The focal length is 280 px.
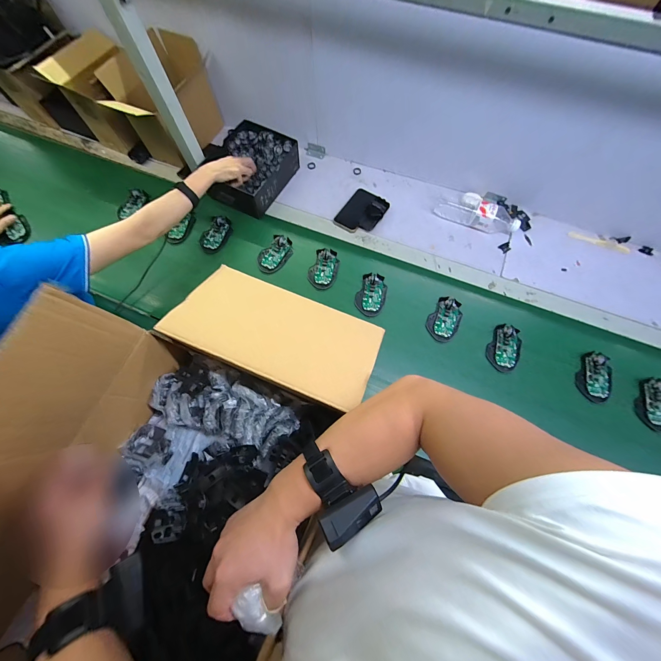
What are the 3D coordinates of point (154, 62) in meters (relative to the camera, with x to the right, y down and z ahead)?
(-0.352, -0.537, 0.568)

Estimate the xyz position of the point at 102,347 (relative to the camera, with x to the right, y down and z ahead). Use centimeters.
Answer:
(-30.5, 2.2, 38.0)

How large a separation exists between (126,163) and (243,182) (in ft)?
1.414

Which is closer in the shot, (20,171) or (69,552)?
(69,552)

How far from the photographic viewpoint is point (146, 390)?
0.511m

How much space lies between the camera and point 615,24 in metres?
0.522

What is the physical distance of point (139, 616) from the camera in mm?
306

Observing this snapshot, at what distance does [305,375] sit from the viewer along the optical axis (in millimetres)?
437

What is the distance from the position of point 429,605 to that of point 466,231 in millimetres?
814

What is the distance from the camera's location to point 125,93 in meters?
0.745

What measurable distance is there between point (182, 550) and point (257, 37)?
111.6 centimetres

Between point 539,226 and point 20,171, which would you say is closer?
point 539,226

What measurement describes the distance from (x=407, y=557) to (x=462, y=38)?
1.111 m

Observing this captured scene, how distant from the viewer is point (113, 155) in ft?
2.942

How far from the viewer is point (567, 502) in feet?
0.609

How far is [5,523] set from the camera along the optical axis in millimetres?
321

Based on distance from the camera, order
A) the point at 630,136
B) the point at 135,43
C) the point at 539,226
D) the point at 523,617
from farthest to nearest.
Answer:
the point at 539,226 → the point at 630,136 → the point at 135,43 → the point at 523,617

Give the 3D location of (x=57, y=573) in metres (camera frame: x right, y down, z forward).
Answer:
(-0.298, 0.265, 0.310)

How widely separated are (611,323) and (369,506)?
0.758 m

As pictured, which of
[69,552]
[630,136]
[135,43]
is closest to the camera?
[69,552]

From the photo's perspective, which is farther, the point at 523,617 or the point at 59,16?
the point at 59,16

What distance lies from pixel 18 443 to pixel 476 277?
0.885 metres

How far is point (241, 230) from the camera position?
804 millimetres
